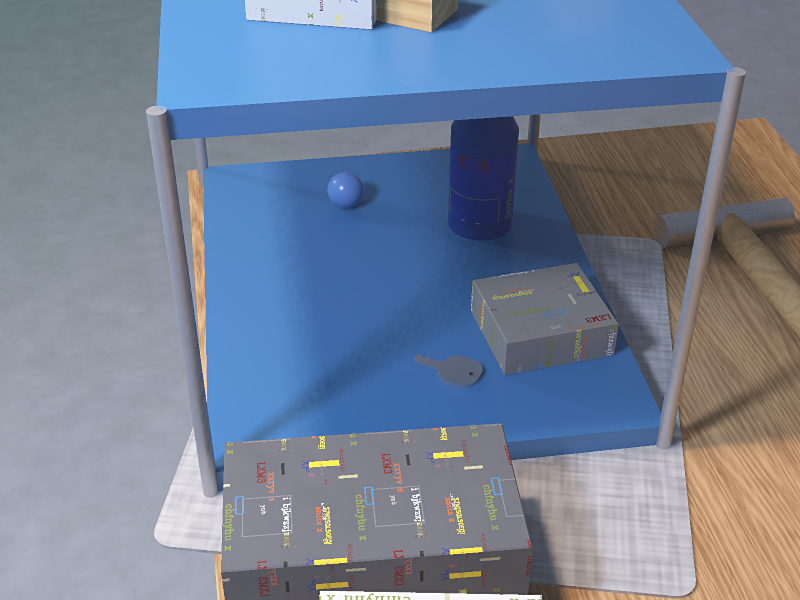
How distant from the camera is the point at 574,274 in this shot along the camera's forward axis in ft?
2.658

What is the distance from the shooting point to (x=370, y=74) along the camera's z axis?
577 millimetres

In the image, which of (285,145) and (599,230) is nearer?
(599,230)

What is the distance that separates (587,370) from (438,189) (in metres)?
0.247

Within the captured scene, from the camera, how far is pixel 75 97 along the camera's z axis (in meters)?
2.910

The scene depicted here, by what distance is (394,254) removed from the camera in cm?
87.9

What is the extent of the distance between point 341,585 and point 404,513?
0.050 metres

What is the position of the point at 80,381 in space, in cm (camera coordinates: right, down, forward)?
(-57.1, 14.6, 205.3)

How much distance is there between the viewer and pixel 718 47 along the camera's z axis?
314.5 centimetres

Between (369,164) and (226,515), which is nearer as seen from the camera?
(226,515)

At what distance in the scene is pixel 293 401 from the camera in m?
0.748

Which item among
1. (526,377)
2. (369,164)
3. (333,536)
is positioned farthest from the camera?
(369,164)

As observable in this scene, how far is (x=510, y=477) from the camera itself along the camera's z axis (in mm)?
630

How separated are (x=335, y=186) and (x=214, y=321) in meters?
0.165

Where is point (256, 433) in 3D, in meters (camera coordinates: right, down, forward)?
(-0.091, 0.084, 0.724)

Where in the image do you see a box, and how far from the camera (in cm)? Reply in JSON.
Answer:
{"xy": [543, 318], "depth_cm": 77.1}

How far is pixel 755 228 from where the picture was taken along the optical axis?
3.013ft

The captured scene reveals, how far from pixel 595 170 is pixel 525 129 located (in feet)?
5.896

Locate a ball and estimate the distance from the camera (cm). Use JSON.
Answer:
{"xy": [345, 189], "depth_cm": 91.1}
